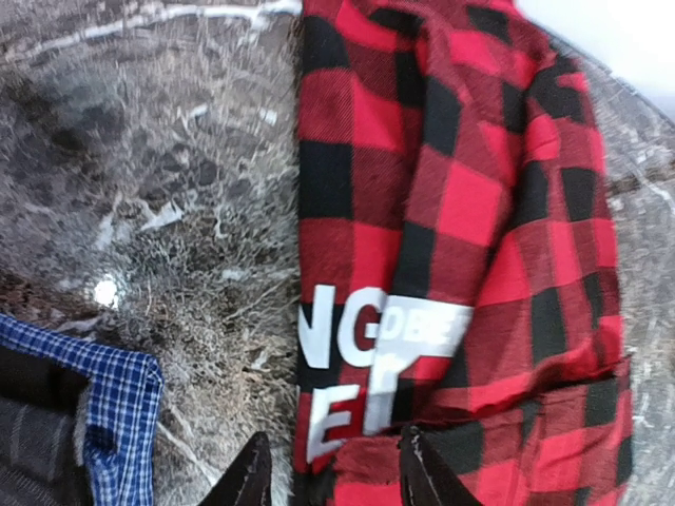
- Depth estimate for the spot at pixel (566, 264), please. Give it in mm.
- It's about 190 mm away.
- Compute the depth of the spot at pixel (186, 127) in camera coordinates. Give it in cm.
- Roughly 16.0 cm from the viewpoint.
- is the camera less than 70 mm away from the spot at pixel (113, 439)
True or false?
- False.
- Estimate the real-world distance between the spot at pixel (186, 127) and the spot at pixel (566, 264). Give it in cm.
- 22.9 cm or so.
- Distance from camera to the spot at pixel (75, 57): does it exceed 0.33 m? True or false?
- False.
